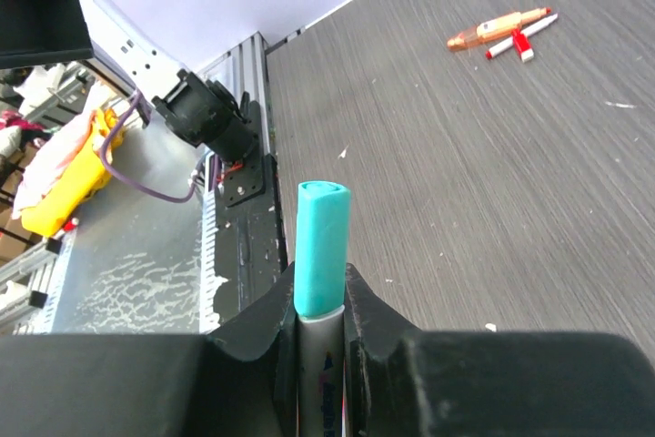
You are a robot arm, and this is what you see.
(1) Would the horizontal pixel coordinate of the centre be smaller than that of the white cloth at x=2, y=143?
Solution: no
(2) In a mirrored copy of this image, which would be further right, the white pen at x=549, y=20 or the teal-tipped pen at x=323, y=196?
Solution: the teal-tipped pen
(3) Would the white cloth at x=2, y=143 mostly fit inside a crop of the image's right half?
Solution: no
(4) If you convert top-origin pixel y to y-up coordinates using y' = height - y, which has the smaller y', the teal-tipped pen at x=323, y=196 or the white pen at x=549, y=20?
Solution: the teal-tipped pen
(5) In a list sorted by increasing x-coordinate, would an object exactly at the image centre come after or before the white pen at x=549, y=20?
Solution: before
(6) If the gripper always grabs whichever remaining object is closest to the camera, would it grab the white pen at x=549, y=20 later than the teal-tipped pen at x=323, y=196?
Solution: yes
